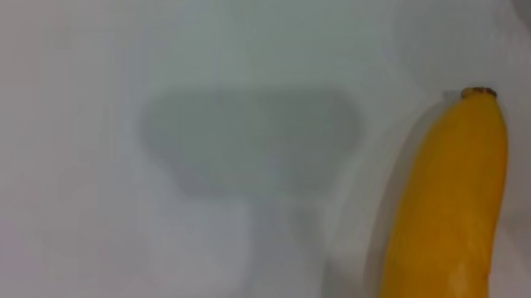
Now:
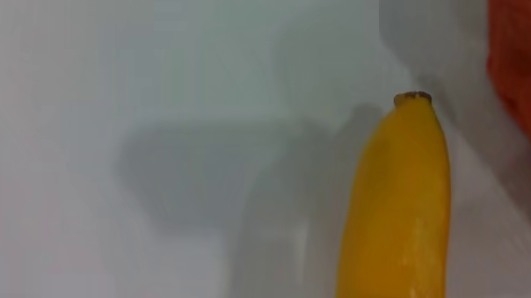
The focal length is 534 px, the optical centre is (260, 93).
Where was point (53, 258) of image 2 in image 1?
[163, 184]
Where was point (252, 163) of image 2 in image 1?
[368, 117]
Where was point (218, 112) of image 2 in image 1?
[335, 62]
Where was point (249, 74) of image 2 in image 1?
[370, 26]
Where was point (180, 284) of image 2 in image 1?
[287, 226]
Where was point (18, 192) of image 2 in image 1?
[133, 116]
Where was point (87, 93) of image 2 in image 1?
[204, 27]
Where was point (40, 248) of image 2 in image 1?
[150, 172]
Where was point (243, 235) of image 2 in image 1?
[353, 187]
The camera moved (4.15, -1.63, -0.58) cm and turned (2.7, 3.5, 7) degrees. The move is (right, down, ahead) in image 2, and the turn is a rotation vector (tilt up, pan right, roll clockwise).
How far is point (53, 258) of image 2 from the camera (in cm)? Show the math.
In image 1: (163, 184)
Lens distortion: small
With the camera's turn undone = (163, 184) rotated by (-2.7, -3.5, -7) degrees = (142, 225)
Shift in x = 142 - 53 = 89 px
Pixels from centre = 142 - 260 = -118 px
Depth = (focal length * move right - pixels from centre * move ahead) / shift = (534 * 4.15 - (-118) * (-0.58)) / 89 = (2216.1 - 68.44) / 89 = 2147.66 / 89 = 24.1 cm
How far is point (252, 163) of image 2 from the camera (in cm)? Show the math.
In image 1: (368, 117)
Lens distortion: small
With the camera's turn undone = (368, 117) rotated by (-2.7, -3.5, -7) degrees = (338, 131)
Shift in x = 338 - 252 = 86 px
Pixels from centre = 338 - 260 = 78 px
Depth = (focal length * move right - pixels from centre * move ahead) / shift = (534 * 4.15 - 78 * (-0.58)) / 86 = (2216.1 - (-45.24)) / 86 = 2261.34 / 86 = 26.3 cm
